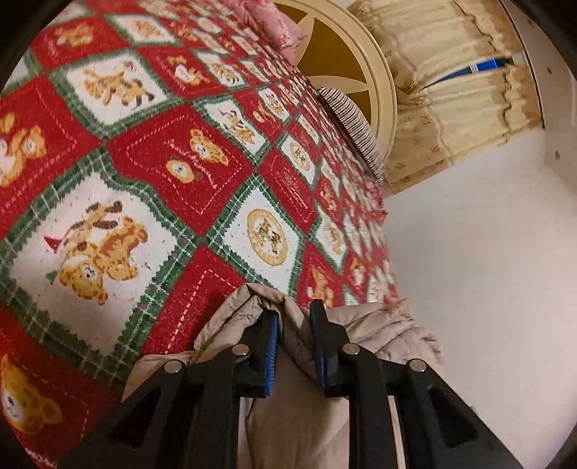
measured depth of the beige padded jacket at <382, 336> (centimeters): 12.9
dist the red bear-patterned bedspread at <152, 188> to the beige padded jacket at <382, 336> (centimeters): 17.3
the red bear-patterned bedspread at <152, 188> camera range (centimeters): 11.1
proximity winner the point at <318, 71> vs the point at <257, 185>: point at <257, 185>
